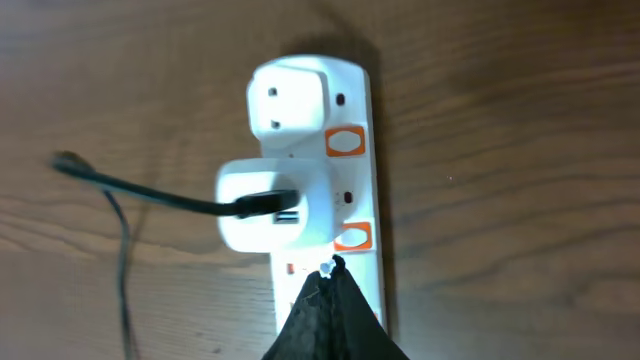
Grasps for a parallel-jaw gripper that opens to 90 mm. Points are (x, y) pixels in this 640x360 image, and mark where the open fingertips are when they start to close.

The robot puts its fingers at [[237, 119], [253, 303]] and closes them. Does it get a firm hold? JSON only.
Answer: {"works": true}

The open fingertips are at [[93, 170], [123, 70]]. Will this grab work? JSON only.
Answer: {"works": false, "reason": "off_balance"}

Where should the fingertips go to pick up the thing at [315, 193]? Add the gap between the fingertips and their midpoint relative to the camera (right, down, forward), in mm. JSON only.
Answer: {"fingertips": [[200, 155], [202, 221]], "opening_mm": 31, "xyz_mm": [-53, 5, 149]}

